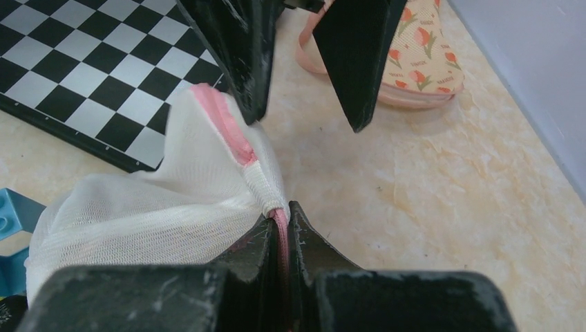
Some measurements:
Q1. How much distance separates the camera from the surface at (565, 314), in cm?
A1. 32.4 cm

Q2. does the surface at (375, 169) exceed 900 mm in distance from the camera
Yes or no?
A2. no

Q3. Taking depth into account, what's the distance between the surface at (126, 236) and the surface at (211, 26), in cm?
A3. 11.3 cm

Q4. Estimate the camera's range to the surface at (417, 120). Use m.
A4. 0.396 m

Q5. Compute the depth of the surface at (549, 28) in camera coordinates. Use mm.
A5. 404 mm

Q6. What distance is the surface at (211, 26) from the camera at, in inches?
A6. 5.3 in

